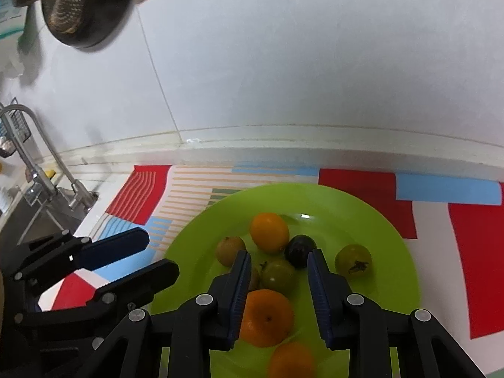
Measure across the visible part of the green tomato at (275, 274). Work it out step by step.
Real span ~ 2.6 cm
Edges: (262, 271), (295, 280)
Span in pixels = sqrt((295 - 262)**2 + (280 - 271)**2) = 34 px
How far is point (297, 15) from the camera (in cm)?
15.6
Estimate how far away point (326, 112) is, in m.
0.223
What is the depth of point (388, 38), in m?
0.151
